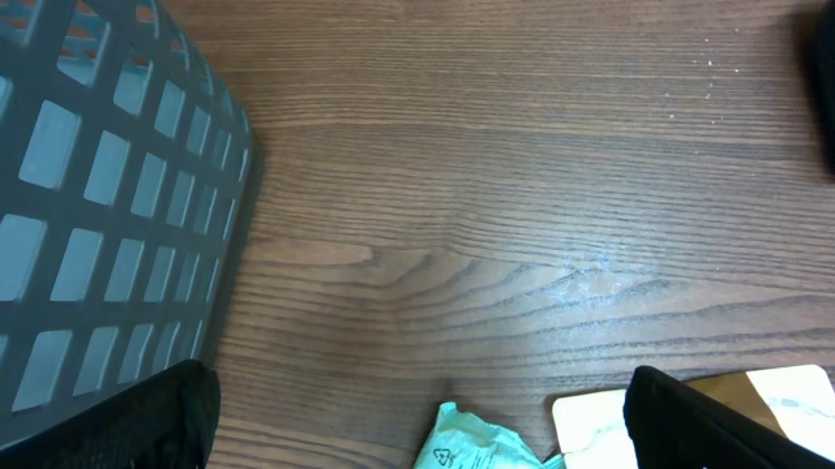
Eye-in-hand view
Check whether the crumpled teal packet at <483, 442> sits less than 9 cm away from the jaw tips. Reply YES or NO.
NO
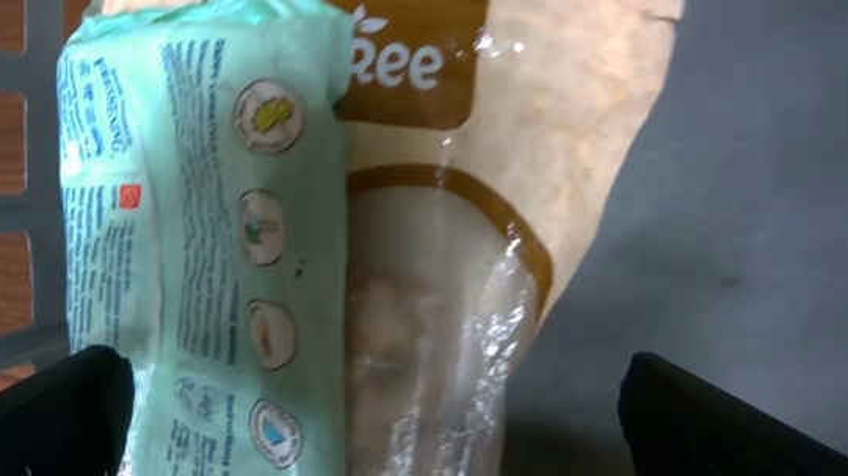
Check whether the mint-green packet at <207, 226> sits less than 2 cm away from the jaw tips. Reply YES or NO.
NO
